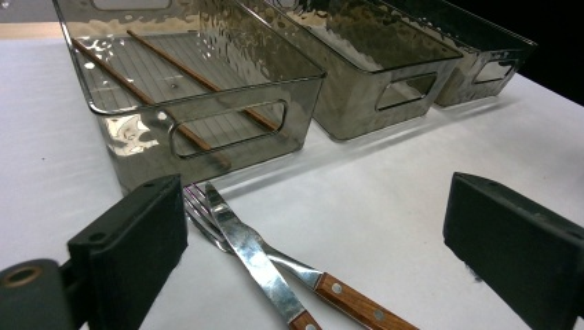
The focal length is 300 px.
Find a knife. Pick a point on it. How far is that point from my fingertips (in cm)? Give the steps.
Where the fingertips would meet: pixel (317, 184), depth ≈ 11.4 cm
Knife: pixel (240, 234), depth ≈ 19.2 cm
Ahead = object depth - fingertip depth = 19.2 - 11.4 = 7.8 cm
Right of the fingertips ≈ -4.3 cm
Down from the fingertips ≈ 3.7 cm
Distance = sqrt(ahead^2 + right^2 + down^2) = sqrt(7.8^2 + (-4.3)^2 + 3.7^2) = 9.6 cm
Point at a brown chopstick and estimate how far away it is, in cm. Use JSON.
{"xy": [193, 138], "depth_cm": 24.6}
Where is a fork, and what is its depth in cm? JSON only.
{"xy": [339, 294], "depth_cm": 17.1}
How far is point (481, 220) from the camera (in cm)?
7.8
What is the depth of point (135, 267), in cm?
6.4
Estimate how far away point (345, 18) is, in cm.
44.2
